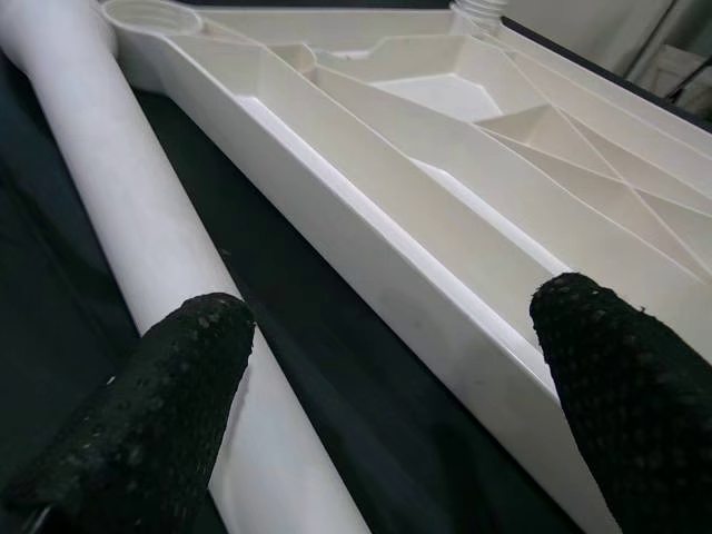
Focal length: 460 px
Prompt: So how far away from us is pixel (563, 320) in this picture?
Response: Somewhere near 83 millimetres.

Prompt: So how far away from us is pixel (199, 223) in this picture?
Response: Somewhere near 158 millimetres.

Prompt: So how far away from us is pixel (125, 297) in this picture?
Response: Somewhere near 144 millimetres.

